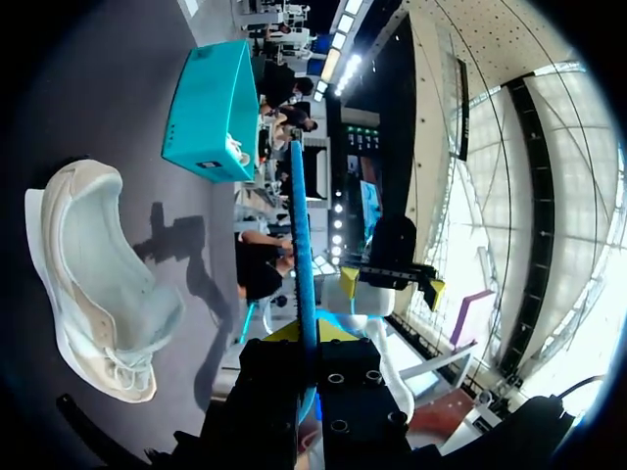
Prompt: Quick one: depth of point (220, 377)? Use metres. Reply in plain English.
Response: The camera's distance to point (220, 377) comes out to 1.56 meters.

Prompt: what is distance of point (179, 230) to the camera
Use metres. Reply in plain English.
Response: The estimated depth of point (179, 230) from the camera is 0.41 meters.

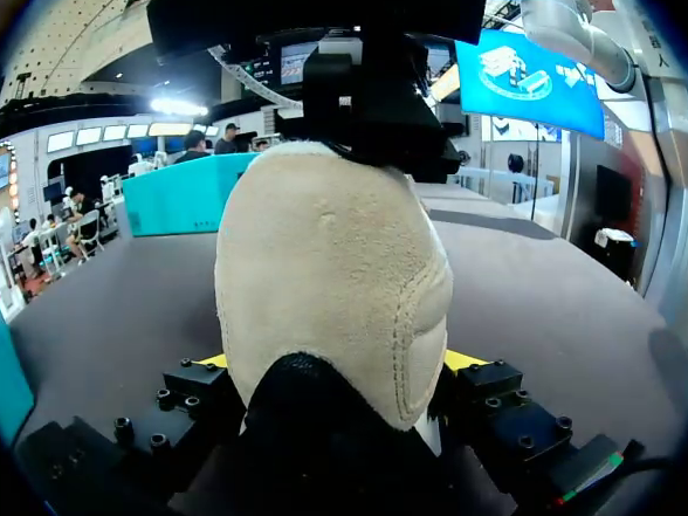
Prompt: Quick one: depth of point (214, 118)? Use metres. Reply in plain English.
Response: The camera's distance to point (214, 118) comes out to 5.54 meters.

Prompt: what is distance of point (531, 159) to the camera
Use metres. Reply in plain English.
Response: The estimated depth of point (531, 159) from the camera is 2.65 meters.

